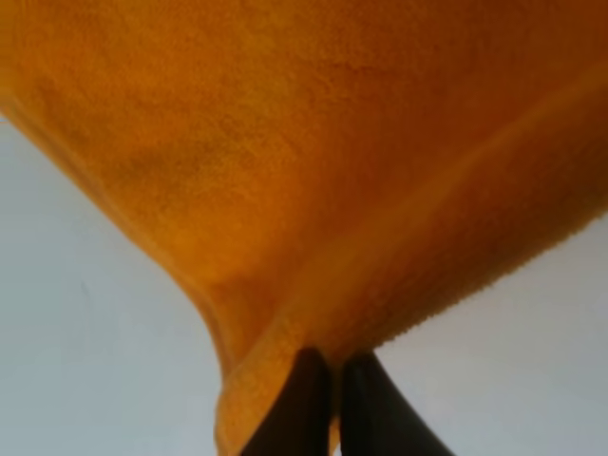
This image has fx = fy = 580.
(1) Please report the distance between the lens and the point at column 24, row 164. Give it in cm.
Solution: Roughly 22 centimeters.
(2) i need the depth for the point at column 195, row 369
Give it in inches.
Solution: I'd say 8 inches.
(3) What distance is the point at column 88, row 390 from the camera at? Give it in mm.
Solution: Somewhere near 224 millimeters.
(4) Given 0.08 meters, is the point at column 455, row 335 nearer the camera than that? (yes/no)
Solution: No.
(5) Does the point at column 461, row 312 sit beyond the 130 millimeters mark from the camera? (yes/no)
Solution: Yes.
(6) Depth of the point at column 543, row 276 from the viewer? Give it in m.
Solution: Roughly 0.17 meters from the viewpoint.
